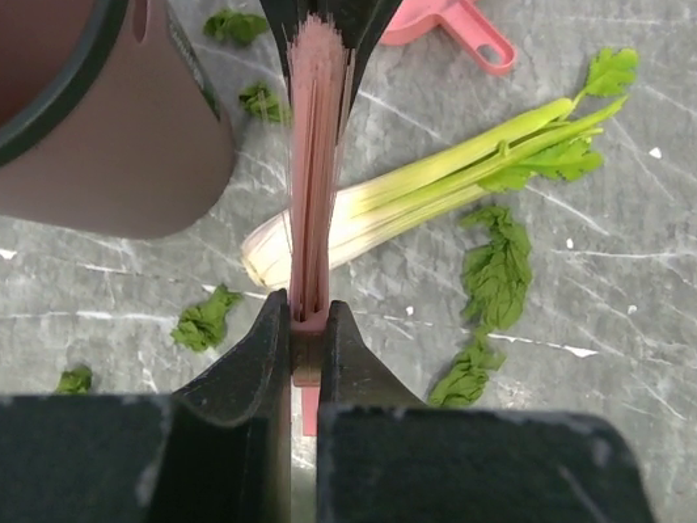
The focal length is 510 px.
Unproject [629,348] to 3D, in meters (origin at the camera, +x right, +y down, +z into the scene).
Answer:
(0.225, 0.069, 0.414)

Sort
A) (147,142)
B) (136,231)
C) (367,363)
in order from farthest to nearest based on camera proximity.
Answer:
(136,231), (147,142), (367,363)

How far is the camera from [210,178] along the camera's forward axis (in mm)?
401

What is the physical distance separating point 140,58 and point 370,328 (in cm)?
26.8

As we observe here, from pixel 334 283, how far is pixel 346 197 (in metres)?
0.07

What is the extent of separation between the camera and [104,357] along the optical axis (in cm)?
43.2

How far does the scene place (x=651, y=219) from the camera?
423 mm

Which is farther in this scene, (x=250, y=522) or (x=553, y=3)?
(x=553, y=3)

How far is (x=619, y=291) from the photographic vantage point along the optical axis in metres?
0.42

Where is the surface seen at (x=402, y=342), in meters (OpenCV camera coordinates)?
(0.044, 0.066, 0.422)

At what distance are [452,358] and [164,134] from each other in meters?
0.28

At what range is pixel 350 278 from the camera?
1.409 feet

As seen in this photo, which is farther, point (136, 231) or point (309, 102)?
point (136, 231)

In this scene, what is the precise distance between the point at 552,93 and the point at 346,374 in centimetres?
42.3

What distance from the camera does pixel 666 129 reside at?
43.1cm

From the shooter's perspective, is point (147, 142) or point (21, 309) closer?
point (147, 142)

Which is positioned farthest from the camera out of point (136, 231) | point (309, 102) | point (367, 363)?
point (136, 231)

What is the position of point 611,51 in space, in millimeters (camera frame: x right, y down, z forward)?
(224, -179, 436)

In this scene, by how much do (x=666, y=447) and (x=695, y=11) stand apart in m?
0.37

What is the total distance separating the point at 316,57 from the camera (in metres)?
0.12

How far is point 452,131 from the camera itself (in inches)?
17.28

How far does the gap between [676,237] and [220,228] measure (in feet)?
1.24

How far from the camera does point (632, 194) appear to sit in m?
0.43
